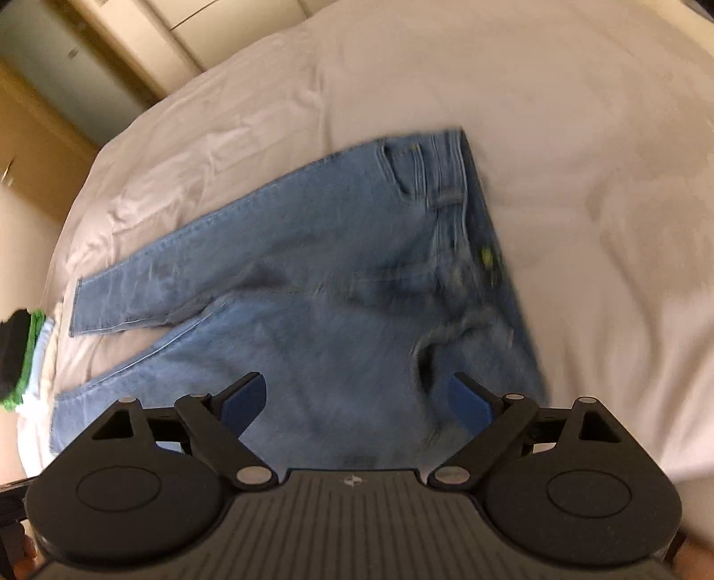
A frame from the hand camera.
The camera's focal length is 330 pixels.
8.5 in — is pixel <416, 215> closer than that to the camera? nope
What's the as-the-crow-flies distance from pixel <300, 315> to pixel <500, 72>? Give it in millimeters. 447 mm
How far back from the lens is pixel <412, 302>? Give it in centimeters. 34.2 cm
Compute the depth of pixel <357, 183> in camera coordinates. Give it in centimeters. 43.0 cm
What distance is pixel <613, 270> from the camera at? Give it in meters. 0.273 m
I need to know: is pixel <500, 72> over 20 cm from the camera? yep
